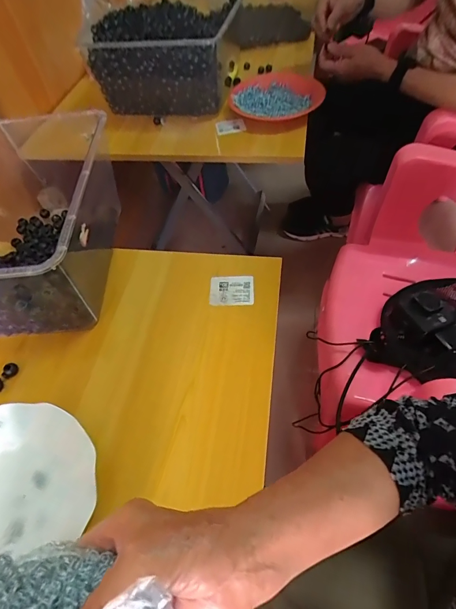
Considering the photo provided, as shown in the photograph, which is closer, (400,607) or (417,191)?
(400,607)

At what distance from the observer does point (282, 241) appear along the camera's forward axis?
1198 mm

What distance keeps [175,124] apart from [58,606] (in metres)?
0.819

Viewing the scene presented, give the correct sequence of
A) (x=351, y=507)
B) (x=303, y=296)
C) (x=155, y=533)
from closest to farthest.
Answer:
(x=155, y=533) → (x=351, y=507) → (x=303, y=296)

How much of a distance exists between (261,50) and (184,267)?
73.8 cm

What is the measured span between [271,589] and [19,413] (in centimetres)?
30.8

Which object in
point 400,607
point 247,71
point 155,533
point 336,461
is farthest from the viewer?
point 247,71

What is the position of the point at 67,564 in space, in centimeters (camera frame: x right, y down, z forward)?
(-9.6, 15.5, 20.8)

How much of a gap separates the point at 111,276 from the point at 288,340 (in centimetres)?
58.6

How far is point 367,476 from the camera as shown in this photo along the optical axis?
0.252 m

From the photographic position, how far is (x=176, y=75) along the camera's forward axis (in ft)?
2.207

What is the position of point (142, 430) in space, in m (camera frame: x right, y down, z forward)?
(-0.094, 0.139, 0.386)

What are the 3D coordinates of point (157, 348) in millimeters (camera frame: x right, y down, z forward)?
(-87, 55, 433)

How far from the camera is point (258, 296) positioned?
0.469 metres

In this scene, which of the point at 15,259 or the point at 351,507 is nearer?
the point at 351,507

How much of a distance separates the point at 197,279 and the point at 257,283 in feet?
0.272

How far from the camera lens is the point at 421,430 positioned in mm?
273

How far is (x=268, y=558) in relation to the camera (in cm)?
20.5

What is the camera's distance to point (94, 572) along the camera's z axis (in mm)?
208

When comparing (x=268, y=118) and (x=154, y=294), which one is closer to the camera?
(x=154, y=294)

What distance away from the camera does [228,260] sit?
50.1 cm

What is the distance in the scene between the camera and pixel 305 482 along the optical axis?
0.795 feet

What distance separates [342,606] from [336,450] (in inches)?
8.36
